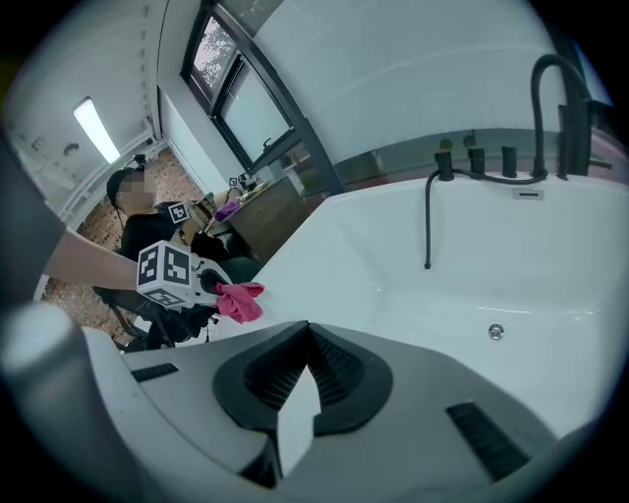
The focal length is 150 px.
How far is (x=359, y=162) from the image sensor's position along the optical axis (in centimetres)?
91.3

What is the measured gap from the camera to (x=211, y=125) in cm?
115.7

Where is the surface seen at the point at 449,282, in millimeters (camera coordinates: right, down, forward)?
(498, 128, 422)

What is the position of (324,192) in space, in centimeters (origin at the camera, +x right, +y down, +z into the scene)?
(9.9, -48.3, 124.2)

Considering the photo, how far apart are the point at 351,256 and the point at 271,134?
1.22 metres

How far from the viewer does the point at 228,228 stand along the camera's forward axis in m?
0.71

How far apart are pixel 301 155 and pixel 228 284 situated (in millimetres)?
1163

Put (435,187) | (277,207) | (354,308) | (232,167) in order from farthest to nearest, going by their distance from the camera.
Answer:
(232,167) → (277,207) → (354,308) → (435,187)

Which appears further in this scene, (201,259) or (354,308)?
(354,308)

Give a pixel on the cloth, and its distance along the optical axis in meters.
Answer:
(240, 300), 0.280 meters

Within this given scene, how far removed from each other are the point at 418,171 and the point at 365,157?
1.144 ft

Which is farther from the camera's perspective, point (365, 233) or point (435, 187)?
point (365, 233)

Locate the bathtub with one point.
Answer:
(550, 265)

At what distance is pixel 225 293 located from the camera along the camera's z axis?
0.901 ft

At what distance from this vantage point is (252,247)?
729 mm

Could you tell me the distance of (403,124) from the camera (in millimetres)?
591

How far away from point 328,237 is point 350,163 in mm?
693

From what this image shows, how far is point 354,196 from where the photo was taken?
0.53 metres

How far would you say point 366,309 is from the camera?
23.21 inches
